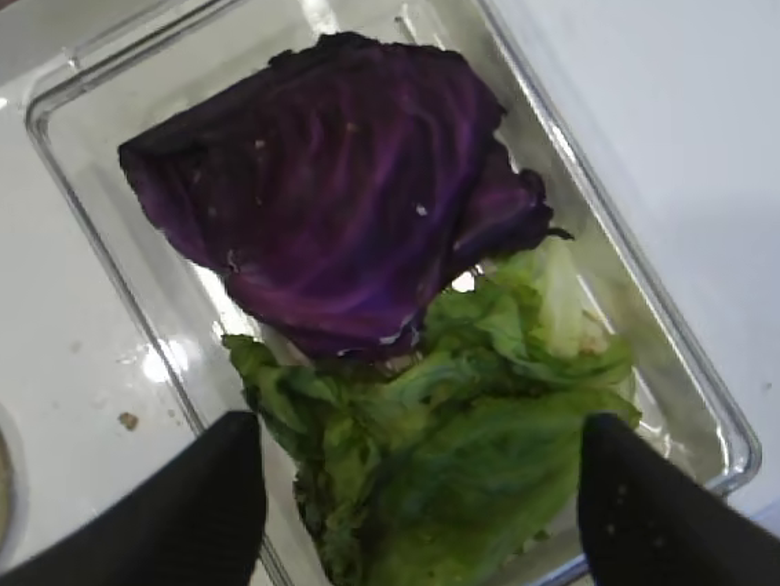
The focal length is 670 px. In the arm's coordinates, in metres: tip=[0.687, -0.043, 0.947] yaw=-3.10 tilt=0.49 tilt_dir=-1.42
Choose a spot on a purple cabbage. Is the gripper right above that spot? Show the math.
Purple cabbage: pixel (341, 182)
Going straight down, the gripper lands at: (434, 419)
Error right in the image: about -0.027 m
Error up in the image: about 0.069 m
Image right, in the arm's axes = (cos(yaw), sin(yaw)) = (cos(-3.10), sin(-3.10)) = (-0.999, -0.042)
Image up, in the arm's axes = (-sin(yaw), cos(yaw)) = (0.042, -0.999)
Move = error right * image right + error up * image up = -0.027 * (-0.999, -0.042) + 0.069 * (0.042, -0.999) = (0.030, -0.068) m
New position = tip + move = (0.687, -0.043) + (0.030, -0.068) = (0.717, -0.111) m
Distance to move = sqrt(0.030^2 + (-0.068)^2) = 0.074 m
Lined up (within 0.02 m)? 0.074 >= 0.02, so no
